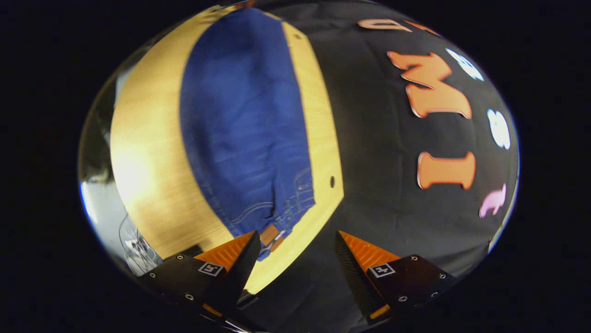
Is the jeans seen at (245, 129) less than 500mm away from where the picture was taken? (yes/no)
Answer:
yes
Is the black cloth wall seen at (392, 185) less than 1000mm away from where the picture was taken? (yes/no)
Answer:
yes
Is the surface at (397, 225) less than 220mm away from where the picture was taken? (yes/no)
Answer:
no
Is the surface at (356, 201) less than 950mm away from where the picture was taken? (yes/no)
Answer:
yes
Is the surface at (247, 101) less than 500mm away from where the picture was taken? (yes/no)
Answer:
yes
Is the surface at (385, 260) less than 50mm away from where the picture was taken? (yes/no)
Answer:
no
